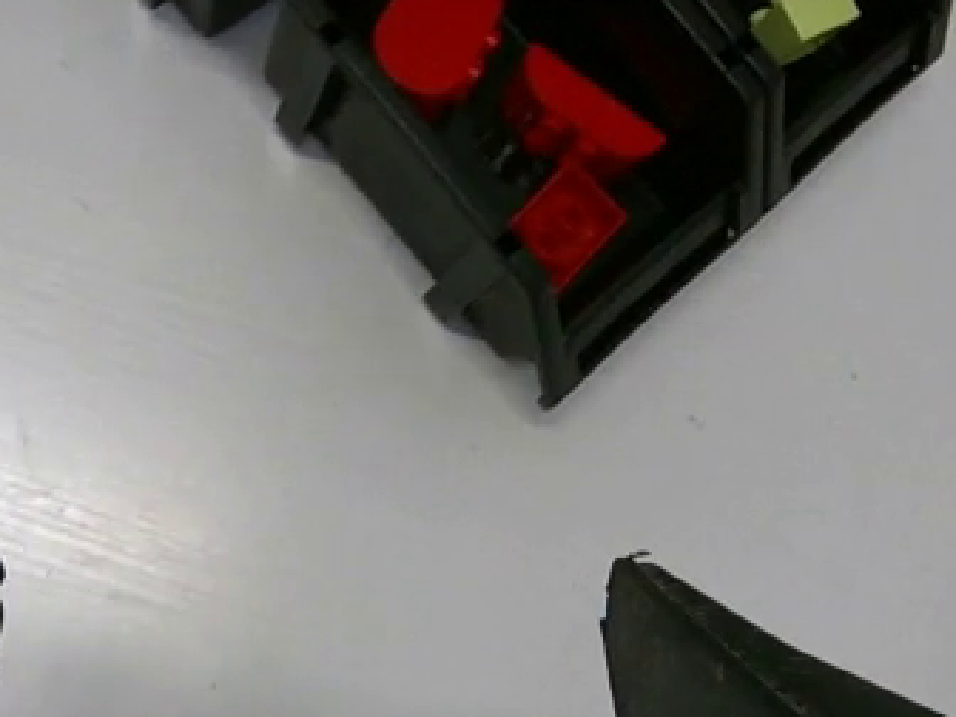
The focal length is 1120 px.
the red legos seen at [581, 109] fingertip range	12.8 inches.
